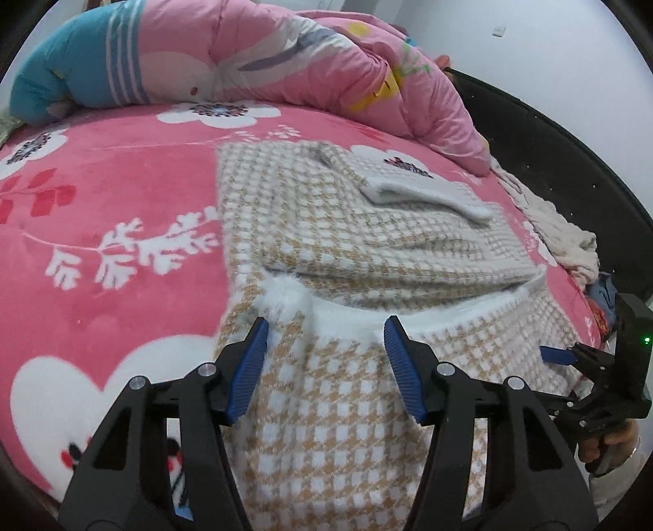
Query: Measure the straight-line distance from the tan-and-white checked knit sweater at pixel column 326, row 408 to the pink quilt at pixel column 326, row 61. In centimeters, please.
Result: About 62.0 centimetres apart.
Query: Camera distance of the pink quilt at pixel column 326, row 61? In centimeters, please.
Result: Its depth is about 43.6 centimetres.
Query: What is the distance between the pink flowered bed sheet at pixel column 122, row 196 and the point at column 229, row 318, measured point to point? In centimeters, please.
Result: 17.3 centimetres
